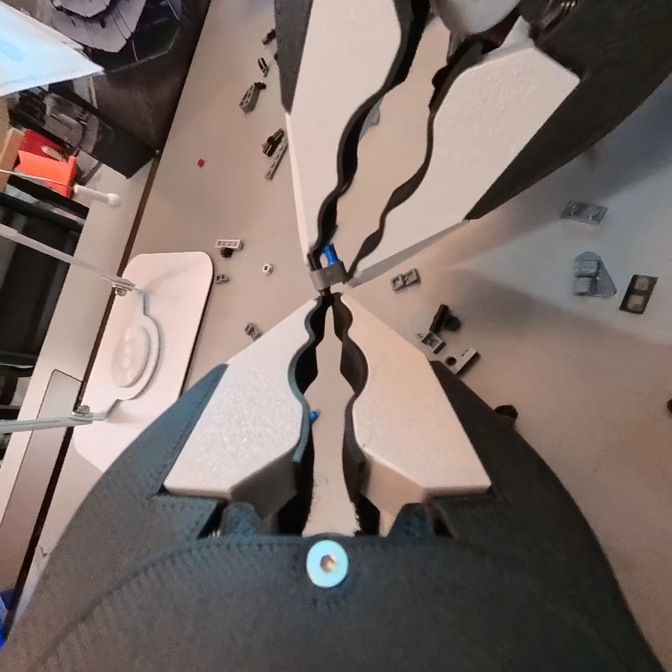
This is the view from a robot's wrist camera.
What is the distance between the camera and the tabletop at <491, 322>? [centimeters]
Around 17.4 cm
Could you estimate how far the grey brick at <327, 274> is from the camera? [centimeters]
Around 13.9 cm
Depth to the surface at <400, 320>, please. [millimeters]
Around 201 mm
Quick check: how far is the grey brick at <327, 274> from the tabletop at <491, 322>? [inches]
Around 3.7 in
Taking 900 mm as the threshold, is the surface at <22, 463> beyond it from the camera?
Nope
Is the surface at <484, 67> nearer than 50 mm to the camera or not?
Nope
